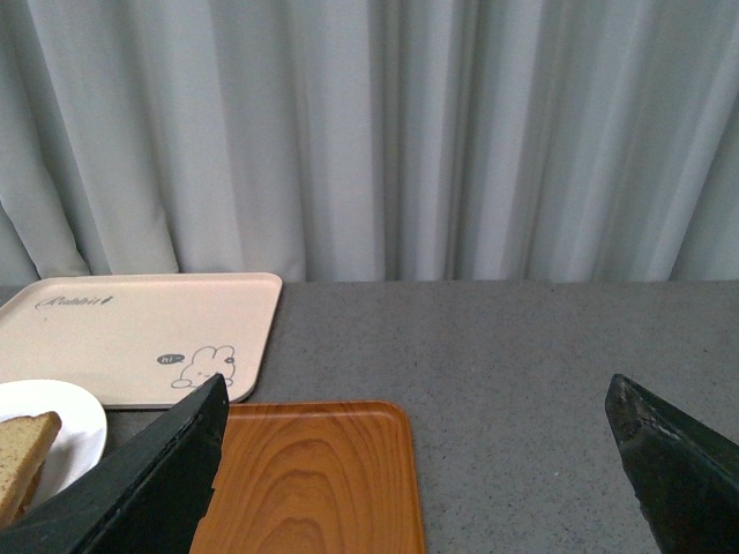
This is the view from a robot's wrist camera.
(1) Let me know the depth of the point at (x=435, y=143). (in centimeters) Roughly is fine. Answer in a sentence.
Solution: The point at (x=435, y=143) lies at roughly 62 cm from the camera.
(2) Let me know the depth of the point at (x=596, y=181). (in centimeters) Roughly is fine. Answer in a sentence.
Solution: The point at (x=596, y=181) lies at roughly 64 cm from the camera.
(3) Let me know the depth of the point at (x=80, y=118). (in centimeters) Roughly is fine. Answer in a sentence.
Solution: The point at (x=80, y=118) lies at roughly 56 cm from the camera.
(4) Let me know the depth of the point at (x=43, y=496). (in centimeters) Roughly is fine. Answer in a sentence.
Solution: The point at (x=43, y=496) lies at roughly 38 cm from the camera.
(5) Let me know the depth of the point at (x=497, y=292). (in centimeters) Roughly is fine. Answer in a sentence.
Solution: The point at (x=497, y=292) lies at roughly 69 cm from the camera.
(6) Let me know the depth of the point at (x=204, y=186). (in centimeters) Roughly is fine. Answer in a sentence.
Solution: The point at (x=204, y=186) lies at roughly 63 cm from the camera.
